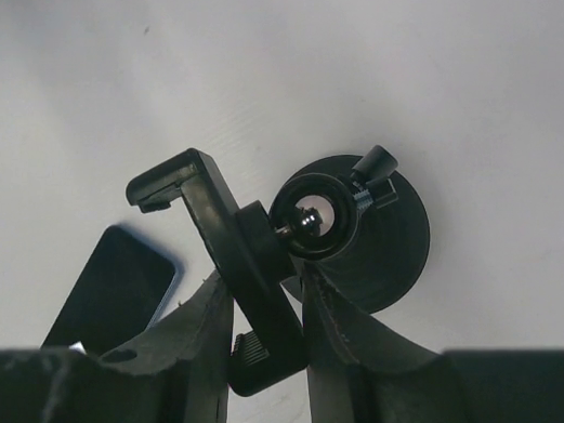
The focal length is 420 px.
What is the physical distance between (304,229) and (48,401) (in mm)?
105

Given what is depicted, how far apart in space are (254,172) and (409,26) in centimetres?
15.5

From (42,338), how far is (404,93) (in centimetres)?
34.1

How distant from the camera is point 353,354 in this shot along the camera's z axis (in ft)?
0.24

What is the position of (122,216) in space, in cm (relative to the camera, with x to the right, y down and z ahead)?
(-12.6, 0.4, 33.2)

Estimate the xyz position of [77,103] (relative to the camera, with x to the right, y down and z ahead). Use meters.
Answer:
(-0.169, -0.089, 0.345)

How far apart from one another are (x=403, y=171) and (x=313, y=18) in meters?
0.13

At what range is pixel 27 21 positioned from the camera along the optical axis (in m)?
0.36

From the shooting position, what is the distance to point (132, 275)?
320mm

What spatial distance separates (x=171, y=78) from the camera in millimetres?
335

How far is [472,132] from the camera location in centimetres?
30.1

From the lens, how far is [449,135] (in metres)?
0.30

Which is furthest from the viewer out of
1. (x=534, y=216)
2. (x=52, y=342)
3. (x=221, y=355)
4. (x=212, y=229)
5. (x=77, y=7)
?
(x=77, y=7)

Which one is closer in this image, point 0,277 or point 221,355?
point 221,355

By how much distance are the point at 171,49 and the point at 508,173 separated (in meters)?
0.27

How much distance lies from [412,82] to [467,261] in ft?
0.44

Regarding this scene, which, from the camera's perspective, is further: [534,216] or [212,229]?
[534,216]

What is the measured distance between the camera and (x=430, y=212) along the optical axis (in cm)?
30.1

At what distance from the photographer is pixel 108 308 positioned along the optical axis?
0.32 meters

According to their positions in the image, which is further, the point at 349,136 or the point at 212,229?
the point at 349,136

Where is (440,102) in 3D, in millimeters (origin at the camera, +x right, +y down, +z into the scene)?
(113, -78, 305)

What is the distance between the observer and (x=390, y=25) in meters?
0.31

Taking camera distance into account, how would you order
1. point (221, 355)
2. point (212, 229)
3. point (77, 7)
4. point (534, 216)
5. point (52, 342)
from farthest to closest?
point (77, 7) → point (52, 342) → point (534, 216) → point (212, 229) → point (221, 355)
